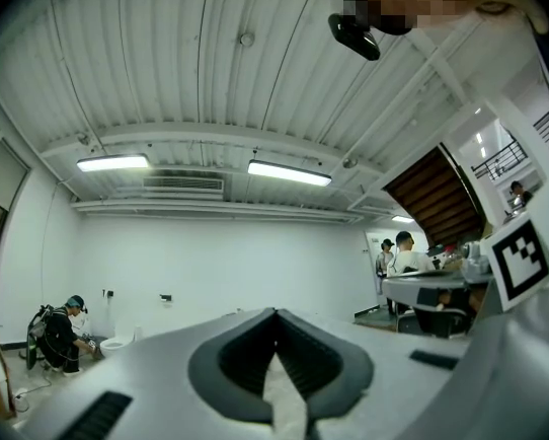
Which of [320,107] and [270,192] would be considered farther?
[270,192]

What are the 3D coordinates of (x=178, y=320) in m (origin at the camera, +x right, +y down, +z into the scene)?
(-1.519, 1.555, 1.889)

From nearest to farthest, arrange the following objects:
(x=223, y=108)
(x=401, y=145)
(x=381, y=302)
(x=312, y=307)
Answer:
(x=223, y=108)
(x=401, y=145)
(x=312, y=307)
(x=381, y=302)

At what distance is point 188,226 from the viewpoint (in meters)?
2.628

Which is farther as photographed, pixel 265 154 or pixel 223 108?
pixel 265 154

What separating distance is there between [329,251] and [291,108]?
280.4 centimetres

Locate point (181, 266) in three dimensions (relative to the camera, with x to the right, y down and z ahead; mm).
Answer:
(-1570, 758, 2294)

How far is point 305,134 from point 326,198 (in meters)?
1.713

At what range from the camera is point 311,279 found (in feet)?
9.298

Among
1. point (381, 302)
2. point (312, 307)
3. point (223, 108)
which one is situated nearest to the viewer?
point (223, 108)

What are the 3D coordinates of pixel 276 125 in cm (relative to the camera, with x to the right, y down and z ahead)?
(1.5, -113.9, 169.9)

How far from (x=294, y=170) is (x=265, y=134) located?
555 millimetres

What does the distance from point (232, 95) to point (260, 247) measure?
235.8 centimetres

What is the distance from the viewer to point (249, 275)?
255.4 cm

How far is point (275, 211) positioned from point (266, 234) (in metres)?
0.509

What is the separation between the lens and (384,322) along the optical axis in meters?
2.047

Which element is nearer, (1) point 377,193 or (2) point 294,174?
(2) point 294,174

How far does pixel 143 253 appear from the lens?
7.109 feet

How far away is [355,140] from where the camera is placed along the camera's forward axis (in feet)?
6.273

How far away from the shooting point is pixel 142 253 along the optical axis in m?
2.161

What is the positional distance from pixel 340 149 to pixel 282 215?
1655 millimetres

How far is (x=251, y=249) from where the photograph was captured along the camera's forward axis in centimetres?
277.3

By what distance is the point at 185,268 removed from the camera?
230.0cm
